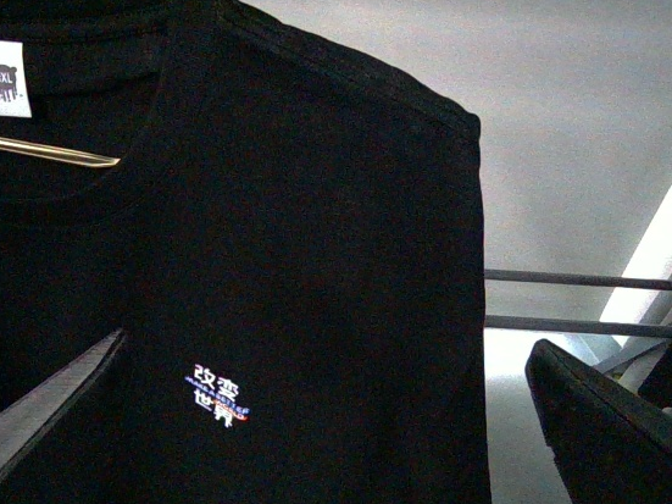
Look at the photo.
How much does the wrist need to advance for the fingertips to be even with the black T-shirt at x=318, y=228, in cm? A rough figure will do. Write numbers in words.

Thirteen centimetres.

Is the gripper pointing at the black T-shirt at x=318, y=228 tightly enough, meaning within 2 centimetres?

No.

